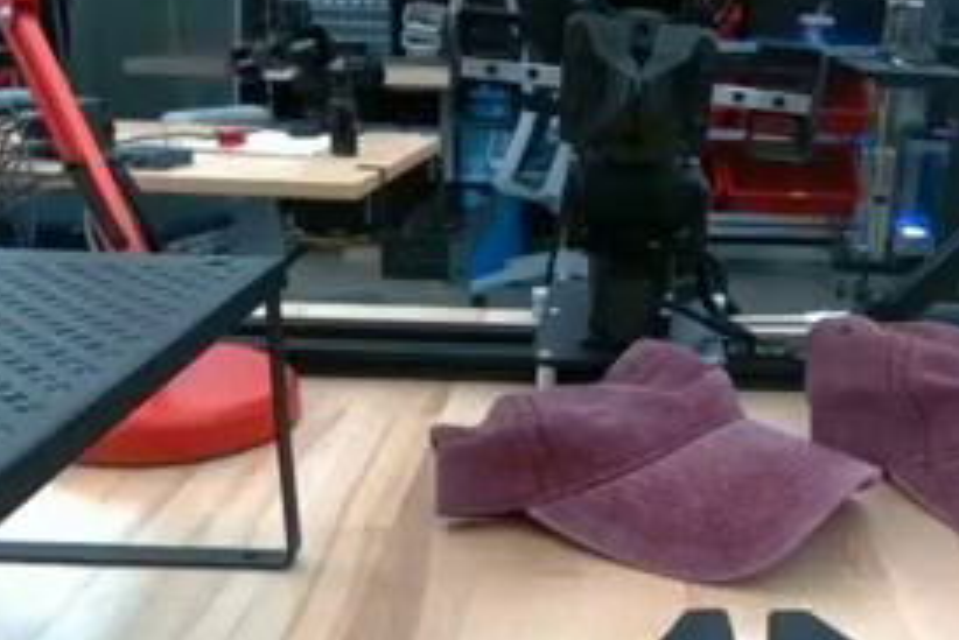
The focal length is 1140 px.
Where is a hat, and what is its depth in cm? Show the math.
Pixel: (631, 459)
Edge pixels: (492, 412), (837, 505)
Size in pixels = √((837 − 492)² + (505 − 412)²) = 357 px
Physical size ≈ 17.0 cm
Depth = focal length × physical size ÷ size in pixels = 1140 × 17.0 ÷ 357 = 54.3 cm
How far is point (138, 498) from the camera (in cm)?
56.1
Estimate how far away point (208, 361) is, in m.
0.679
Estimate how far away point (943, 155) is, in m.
4.411
